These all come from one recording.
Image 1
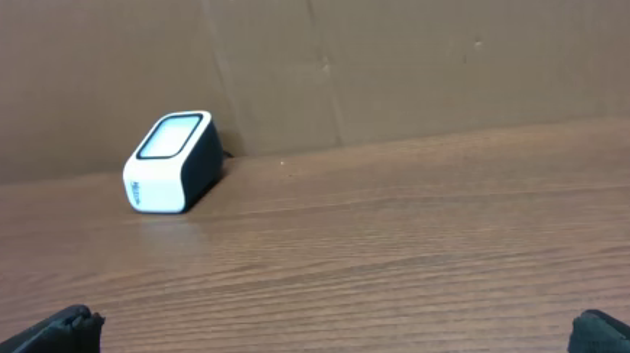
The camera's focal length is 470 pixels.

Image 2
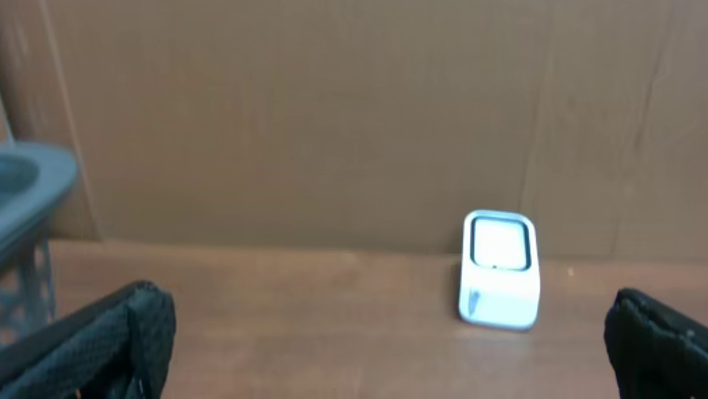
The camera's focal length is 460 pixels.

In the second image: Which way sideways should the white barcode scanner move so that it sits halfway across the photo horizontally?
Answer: left
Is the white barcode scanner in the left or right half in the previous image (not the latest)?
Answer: left
